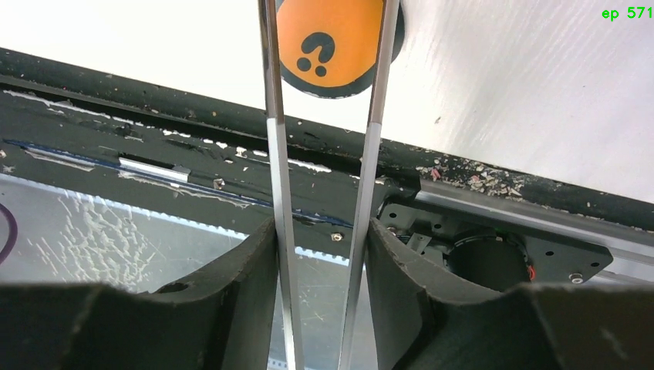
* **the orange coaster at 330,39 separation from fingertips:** 12.5cm
